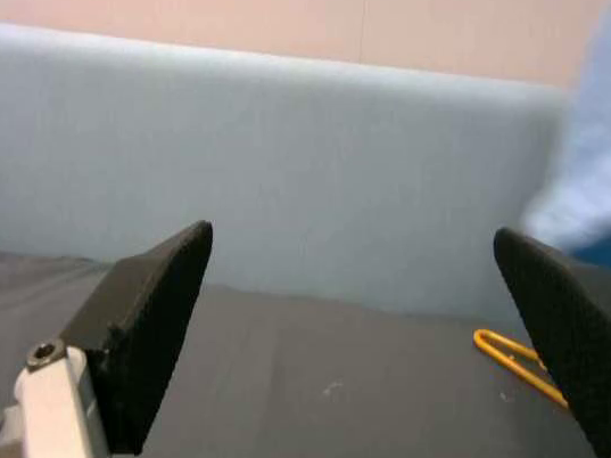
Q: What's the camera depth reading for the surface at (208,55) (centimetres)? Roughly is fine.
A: 76 centimeters.
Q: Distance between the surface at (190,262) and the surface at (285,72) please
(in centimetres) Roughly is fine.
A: 65 centimeters.
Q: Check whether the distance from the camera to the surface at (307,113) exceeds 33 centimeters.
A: Yes.
